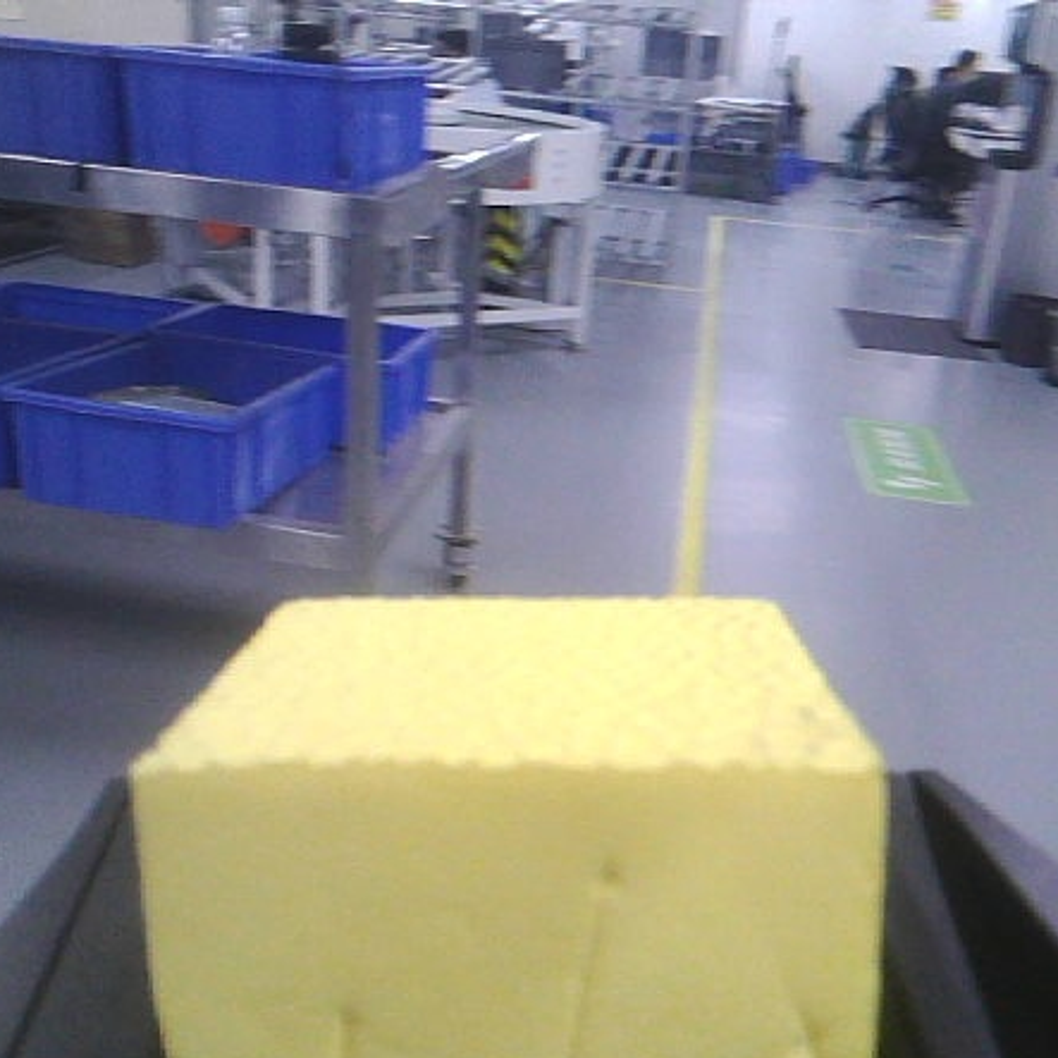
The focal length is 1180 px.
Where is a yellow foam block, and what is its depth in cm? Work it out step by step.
Position in the image: (512, 887)
Edge pixels: (139, 871), (884, 871)
Size in pixels = 884 - 139 = 745 px
Real size ≈ 4.9 cm
Depth = focal length × real size / size in pixels = 1180 × 4.9 / 745 = 7.8 cm
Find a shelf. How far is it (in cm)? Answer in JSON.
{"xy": [357, 335], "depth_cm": 170.2}
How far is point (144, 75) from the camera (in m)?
1.246
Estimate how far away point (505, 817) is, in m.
0.075
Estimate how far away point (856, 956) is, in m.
0.079
